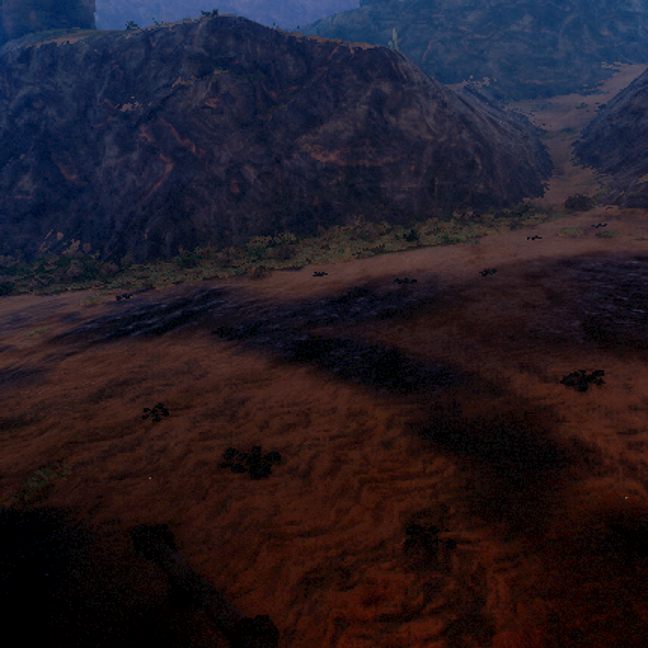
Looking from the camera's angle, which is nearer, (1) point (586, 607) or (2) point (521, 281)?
(1) point (586, 607)

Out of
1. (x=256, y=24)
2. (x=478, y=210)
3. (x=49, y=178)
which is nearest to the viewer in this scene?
(x=478, y=210)

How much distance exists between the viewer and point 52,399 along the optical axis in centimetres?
971

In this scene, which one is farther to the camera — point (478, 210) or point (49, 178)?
point (49, 178)

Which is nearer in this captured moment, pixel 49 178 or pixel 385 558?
pixel 385 558

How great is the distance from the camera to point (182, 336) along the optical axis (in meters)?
12.6

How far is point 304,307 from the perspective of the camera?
13.8 metres

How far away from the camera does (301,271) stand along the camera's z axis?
18474mm

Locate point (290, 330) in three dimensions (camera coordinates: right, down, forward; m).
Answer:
(-0.80, 0.18, 12.06)

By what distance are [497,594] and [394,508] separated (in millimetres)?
1481

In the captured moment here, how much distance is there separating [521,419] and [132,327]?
11.1m

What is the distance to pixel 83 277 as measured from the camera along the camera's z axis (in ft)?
74.5

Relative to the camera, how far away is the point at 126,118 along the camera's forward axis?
99.1ft

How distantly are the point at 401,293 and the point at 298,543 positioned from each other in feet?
31.8

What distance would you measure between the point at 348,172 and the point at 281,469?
71.9 ft

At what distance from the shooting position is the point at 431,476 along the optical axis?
587 centimetres

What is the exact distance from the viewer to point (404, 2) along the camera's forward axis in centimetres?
5851

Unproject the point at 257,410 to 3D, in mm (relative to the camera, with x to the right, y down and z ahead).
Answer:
(-1116, 1483, 8175)

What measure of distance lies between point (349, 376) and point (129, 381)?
4.69 metres

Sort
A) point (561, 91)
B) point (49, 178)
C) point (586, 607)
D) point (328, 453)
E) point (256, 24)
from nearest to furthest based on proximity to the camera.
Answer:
point (586, 607), point (328, 453), point (49, 178), point (256, 24), point (561, 91)

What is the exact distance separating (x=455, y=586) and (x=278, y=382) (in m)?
5.42

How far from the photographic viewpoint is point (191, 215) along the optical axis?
24.5 meters

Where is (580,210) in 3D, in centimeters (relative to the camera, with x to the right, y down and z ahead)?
(1235, -537, 2315)
